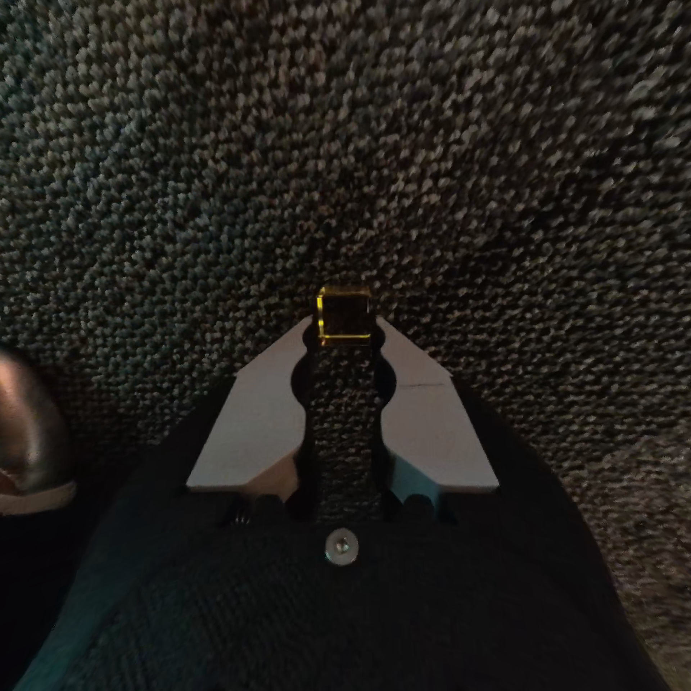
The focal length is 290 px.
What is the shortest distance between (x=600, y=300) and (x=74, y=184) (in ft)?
0.89

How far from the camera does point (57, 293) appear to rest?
0.17 meters

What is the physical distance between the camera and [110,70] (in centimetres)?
13.1

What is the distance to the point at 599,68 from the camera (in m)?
0.11

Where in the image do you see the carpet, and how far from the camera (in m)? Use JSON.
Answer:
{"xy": [337, 149], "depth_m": 0.132}

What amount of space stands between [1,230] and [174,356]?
11.3 centimetres

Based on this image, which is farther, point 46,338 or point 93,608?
point 46,338

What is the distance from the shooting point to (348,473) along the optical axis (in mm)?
191

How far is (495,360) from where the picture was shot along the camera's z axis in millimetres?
156

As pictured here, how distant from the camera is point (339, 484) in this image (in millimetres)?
195

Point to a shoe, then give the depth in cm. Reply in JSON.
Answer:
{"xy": [26, 423], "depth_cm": 17.6}

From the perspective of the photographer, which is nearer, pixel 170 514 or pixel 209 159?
pixel 170 514

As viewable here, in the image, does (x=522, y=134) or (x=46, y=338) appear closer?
(x=522, y=134)

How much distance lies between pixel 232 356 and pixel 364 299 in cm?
8.8

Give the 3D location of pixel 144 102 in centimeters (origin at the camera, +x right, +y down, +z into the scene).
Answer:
(-9.3, -11.3, 13.4)

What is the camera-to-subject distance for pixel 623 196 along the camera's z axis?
0.415ft

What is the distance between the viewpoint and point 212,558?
0.160 feet

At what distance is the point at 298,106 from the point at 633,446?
0.25 meters

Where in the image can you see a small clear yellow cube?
(346,317)

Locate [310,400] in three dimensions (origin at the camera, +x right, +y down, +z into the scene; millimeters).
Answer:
(-22, 33, 176)
